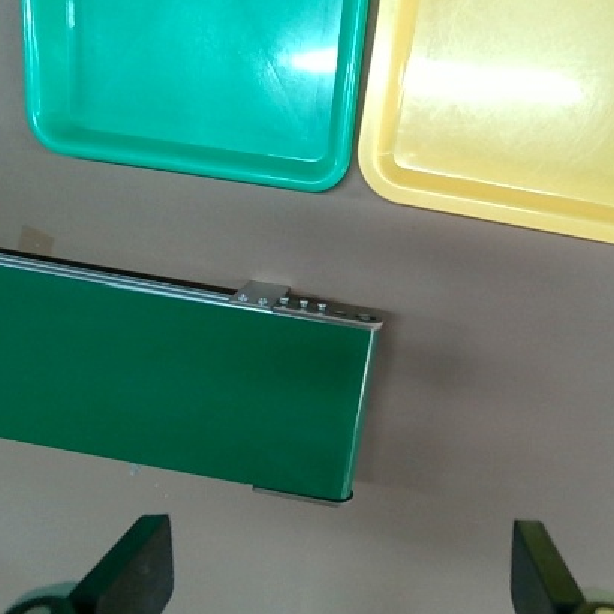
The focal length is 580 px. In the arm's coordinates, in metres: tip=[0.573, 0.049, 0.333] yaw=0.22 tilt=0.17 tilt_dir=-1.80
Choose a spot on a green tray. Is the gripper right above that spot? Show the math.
Green tray: at (195, 68)
Where the gripper would land: (398, 286)
Gap right in the image ≈ -0.156 m
Gap up in the image ≈ 0.174 m
Image right, in the arm's axes = (cos(yaw), sin(yaw)) = (cos(0.22), sin(0.22)) = (0.976, 0.218)
Image up, in the arm's axes = (-sin(yaw), cos(yaw)) = (-0.218, 0.976)
Move = gap right · image right + gap up · image up = -0.156 · (0.976, 0.218) + 0.174 · (-0.218, 0.976) = (-0.190, 0.136) m
Target = tip + move = (0.573, 0.049) + (-0.190, 0.136) = (0.383, 0.185) m
Length of the move = √((-0.190)² + 0.136²) = 0.234 m
Lined up (within 0.02 m)? 0.234 ≥ 0.02, so no
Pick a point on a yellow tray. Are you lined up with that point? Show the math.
Yellow tray: at (577, 96)
Where the gripper would land: (398, 286)
Gap right in the image ≈ 0.136 m
Gap up in the image ≈ 0.147 m
Image right, in the arm's axes = (cos(yaw), sin(yaw)) = (cos(0.22), sin(0.22)) = (0.976, 0.218)
Image up, in the arm's axes = (-sin(yaw), cos(yaw)) = (-0.218, 0.976)
Move = gap right · image right + gap up · image up = 0.136 · (0.976, 0.218) + 0.147 · (-0.218, 0.976) = (0.101, 0.173) m
Target = tip + move = (0.573, 0.049) + (0.101, 0.173) = (0.674, 0.222) m
Length of the move = √(0.101² + 0.173²) = 0.200 m
Lined up (within 0.02 m)? 0.200 ≥ 0.02, so no
